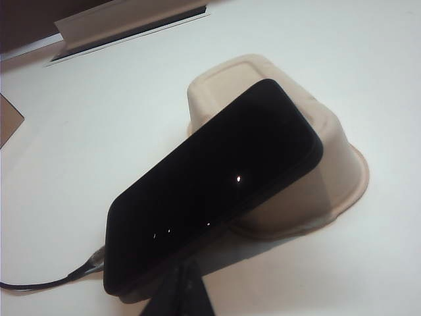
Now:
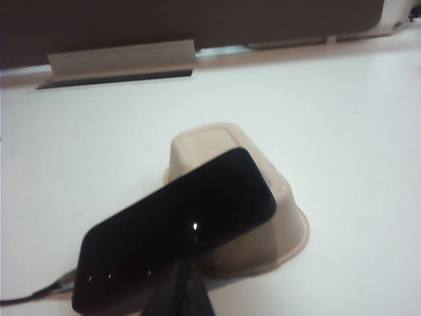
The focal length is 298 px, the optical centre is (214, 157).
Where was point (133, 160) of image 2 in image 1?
[153, 119]
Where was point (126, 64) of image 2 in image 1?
[135, 15]
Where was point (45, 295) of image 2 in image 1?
[80, 275]
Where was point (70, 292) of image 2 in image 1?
[102, 272]
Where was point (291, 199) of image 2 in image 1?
[341, 135]
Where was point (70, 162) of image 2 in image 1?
[91, 131]
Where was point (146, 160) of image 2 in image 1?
[167, 117]
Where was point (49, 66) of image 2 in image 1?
[60, 34]
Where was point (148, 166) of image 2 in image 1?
[169, 122]
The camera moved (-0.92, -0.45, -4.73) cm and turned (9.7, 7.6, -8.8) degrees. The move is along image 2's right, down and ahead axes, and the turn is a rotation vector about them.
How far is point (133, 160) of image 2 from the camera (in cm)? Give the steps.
Same point in image 1: (153, 119)
Lens distortion: small
Without the rotation = (153, 119) rotated by (-9.7, -7.6, 8.8) degrees = (114, 157)
Parallax in x = 114 - 133 = -19 px
Pixels from centre = 114 - 214 = -100 px
Depth = (focal length · move right - pixels from centre · move ahead) / parallax = (298 · (-0.92) - (-100) · (-4.73)) / (-19) = (-274.16 - 473) / (-19) = -747.16 / (-19) = 39.3 cm
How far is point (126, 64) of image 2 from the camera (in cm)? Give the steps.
Same point in image 1: (135, 15)
Lens distortion: small
Without the rotation = (135, 15) rotated by (-9.7, -7.6, 8.8) degrees = (117, 56)
Parallax in x = 117 - 126 = -9 px, too small to triangulate
Estimated depth ≈ 74.4 cm
